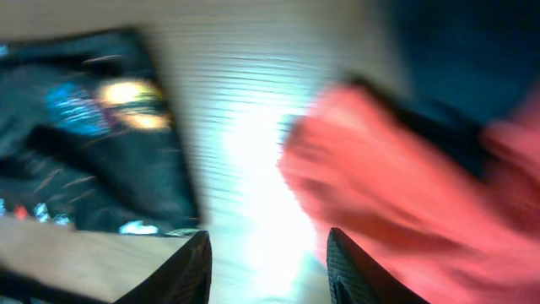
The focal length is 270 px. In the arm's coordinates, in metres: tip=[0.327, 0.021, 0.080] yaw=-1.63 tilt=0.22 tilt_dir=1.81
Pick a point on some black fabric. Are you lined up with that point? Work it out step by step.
Black fabric: at (94, 169)
Going straight down, the gripper lands at: (298, 139)
Error right in the image ≈ -0.175 m
Error up in the image ≈ -0.050 m
Image right, in the arm's axes = (cos(yaw), sin(yaw)) = (cos(-1.63), sin(-1.63)) = (-0.059, -0.998)
Image up, in the arm's axes = (-sin(yaw), cos(yaw)) = (0.998, -0.059)
Move = error right × image right + error up × image up = -0.175 × (-0.059, -0.998) + (-0.050) × (0.998, -0.059) = (-0.040, 0.178) m
New position = tip + move = (0.327, 0.021) + (-0.040, 0.178) = (0.287, 0.199) m
Distance to move = √((-0.040)² + 0.178²) = 0.182 m
Lined up (within 0.02 m)? 0.182 ≥ 0.02, so no
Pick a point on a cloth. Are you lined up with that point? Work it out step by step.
Cloth: at (445, 226)
Going straight down, the gripper lands at: (298, 139)
Error right in the image ≈ 0.098 m
Error up in the image ≈ -0.049 m
Image right, in the arm's axes = (cos(yaw), sin(yaw)) = (cos(-1.63), sin(-1.63)) = (-0.059, -0.998)
Image up, in the arm's axes = (-sin(yaw), cos(yaw)) = (0.998, -0.059)
Move = error right × image right + error up × image up = 0.098 × (-0.059, -0.998) + (-0.049) × (0.998, -0.059) = (-0.055, -0.095) m
New position = tip + move = (0.327, 0.021) + (-0.055, -0.095) = (0.272, -0.074) m
Distance to move = √((-0.055)² + (-0.095)²) = 0.110 m
Lined up (within 0.02 m)? 0.110 ≥ 0.02, so no
